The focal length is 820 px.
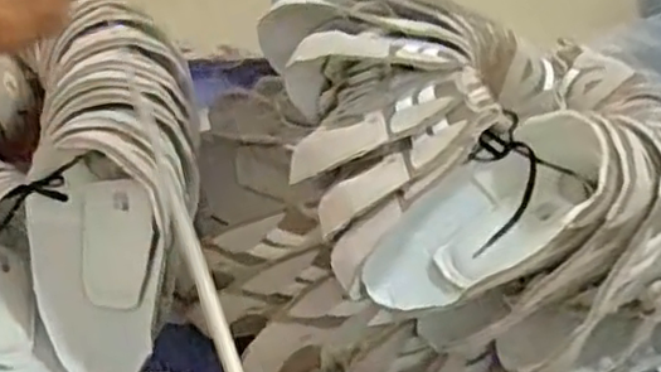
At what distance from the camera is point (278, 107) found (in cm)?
90.9

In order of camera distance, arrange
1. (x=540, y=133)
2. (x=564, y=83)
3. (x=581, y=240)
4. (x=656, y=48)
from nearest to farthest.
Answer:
(x=581, y=240)
(x=540, y=133)
(x=564, y=83)
(x=656, y=48)

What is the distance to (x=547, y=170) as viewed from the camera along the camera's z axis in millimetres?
822

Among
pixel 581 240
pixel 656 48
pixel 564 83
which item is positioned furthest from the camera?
pixel 656 48

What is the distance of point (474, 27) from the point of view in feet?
2.983

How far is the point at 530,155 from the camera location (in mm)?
801

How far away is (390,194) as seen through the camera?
69.6cm

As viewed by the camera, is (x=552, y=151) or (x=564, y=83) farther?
(x=564, y=83)

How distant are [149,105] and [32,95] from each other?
0.179 metres

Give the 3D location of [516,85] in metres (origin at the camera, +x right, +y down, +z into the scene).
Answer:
(0.196, -0.110, 0.907)

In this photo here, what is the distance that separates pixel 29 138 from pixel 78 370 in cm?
31.8

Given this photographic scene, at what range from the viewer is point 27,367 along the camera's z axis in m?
0.792

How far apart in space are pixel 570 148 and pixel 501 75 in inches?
6.17

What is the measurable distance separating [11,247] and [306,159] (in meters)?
0.342

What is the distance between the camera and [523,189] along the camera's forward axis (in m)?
0.796

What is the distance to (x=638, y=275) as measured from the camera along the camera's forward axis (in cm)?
72.5

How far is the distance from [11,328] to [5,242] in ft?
0.286

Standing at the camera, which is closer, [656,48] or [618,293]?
[618,293]

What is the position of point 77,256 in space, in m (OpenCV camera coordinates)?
(-0.257, 0.073, 0.812)

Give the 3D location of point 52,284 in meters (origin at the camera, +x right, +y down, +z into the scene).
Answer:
(-0.279, 0.099, 0.799)

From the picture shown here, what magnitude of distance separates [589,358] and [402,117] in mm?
262

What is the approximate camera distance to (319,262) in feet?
2.651

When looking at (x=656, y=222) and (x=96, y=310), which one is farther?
(x=96, y=310)
